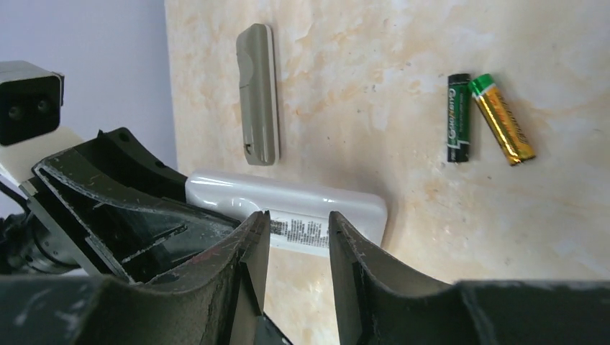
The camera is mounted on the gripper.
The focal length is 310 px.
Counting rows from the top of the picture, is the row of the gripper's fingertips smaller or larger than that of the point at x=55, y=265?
Smaller

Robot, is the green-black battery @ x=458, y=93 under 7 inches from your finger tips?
Yes

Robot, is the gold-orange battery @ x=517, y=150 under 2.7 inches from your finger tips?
No

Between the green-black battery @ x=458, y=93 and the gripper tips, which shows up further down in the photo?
The gripper tips

